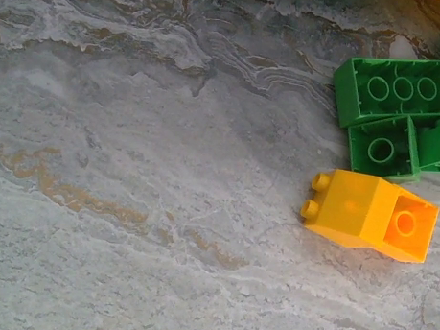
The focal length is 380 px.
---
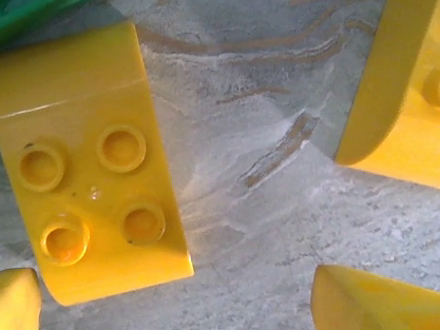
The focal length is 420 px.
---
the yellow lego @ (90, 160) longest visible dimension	2.2 in
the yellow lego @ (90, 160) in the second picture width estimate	1.2 in
